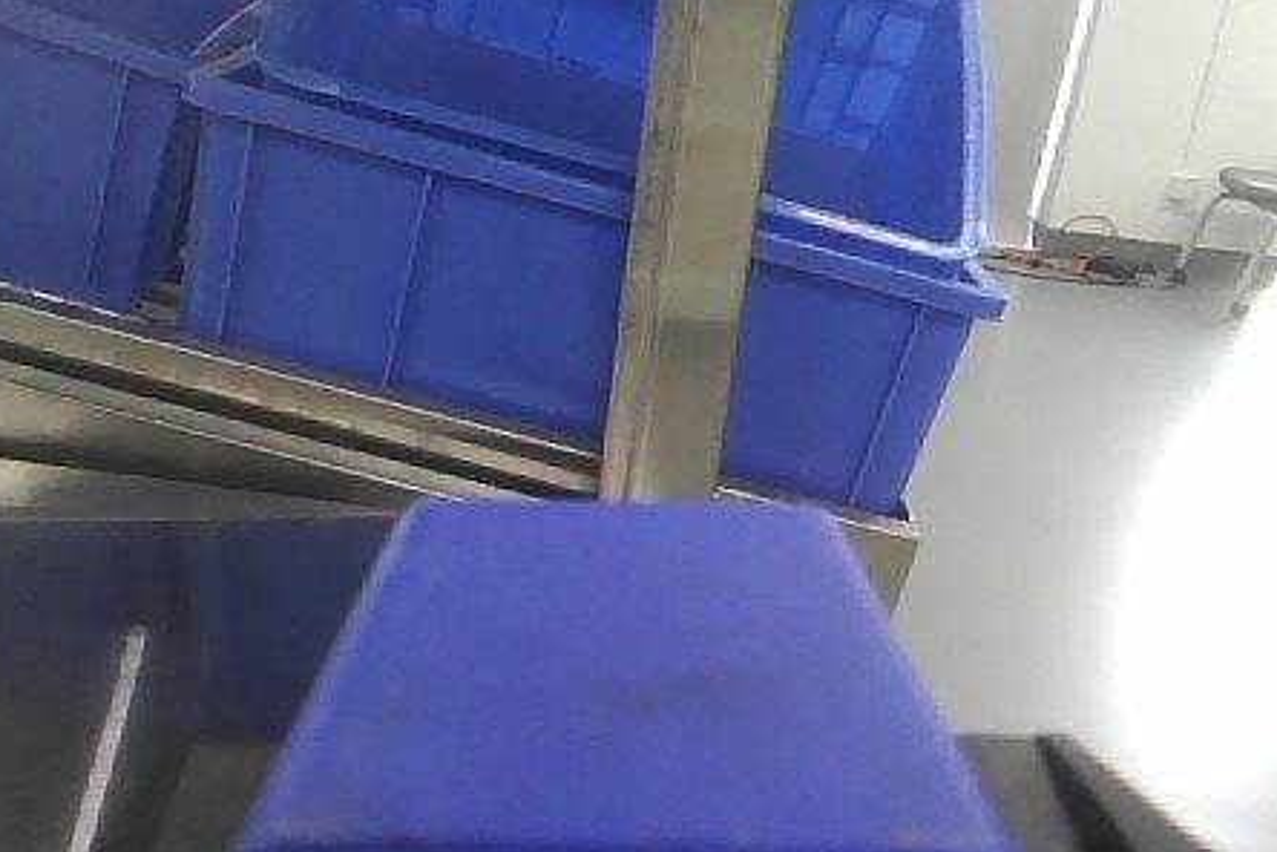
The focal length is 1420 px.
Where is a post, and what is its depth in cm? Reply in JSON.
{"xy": [714, 151], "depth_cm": 72.4}
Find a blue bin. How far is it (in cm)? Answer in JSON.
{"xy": [559, 182], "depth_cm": 79.3}
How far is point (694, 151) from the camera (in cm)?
72.4
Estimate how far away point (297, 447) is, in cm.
81.1
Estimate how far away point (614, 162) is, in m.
0.802
